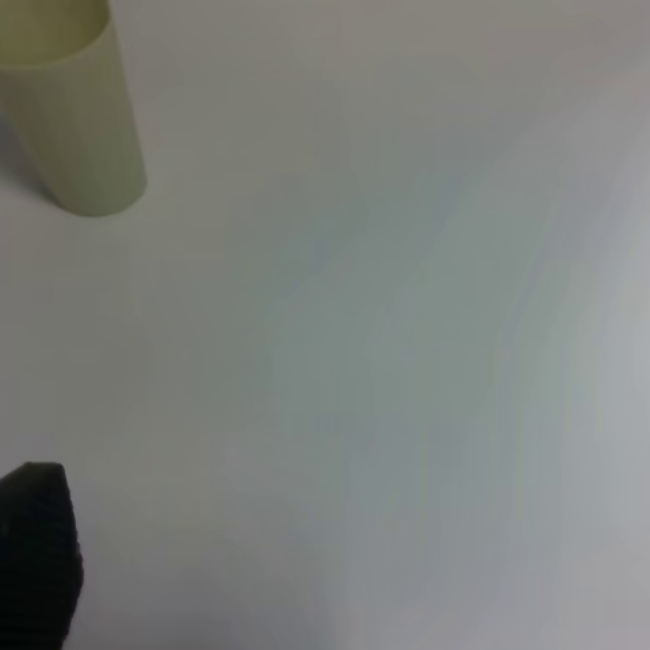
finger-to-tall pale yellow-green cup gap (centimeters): 35.3
